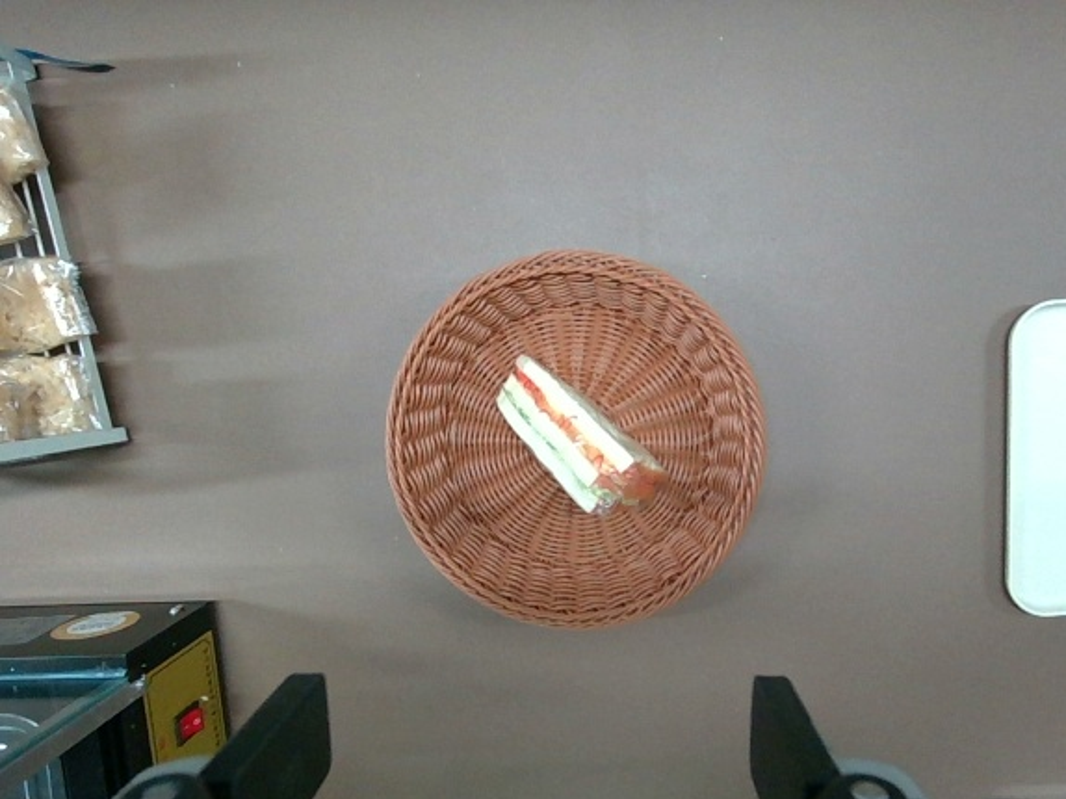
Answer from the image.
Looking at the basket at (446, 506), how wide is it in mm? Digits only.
292

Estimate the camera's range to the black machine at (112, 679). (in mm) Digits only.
519

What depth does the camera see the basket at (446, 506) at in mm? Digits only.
595

